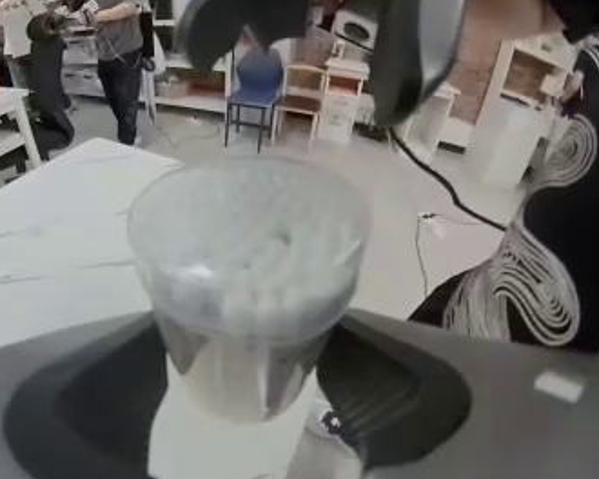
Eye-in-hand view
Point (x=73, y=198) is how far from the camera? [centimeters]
Estimated at 40.5 centimeters.
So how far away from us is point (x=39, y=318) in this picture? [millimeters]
Close to 250 millimeters.
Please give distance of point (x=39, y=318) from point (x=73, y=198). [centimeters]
It's about 26.3 centimeters.
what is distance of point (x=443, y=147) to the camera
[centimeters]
Estimated at 301.8 centimeters.
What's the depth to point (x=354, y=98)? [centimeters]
That's 213.6 centimeters.
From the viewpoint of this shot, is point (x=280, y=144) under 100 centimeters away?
No
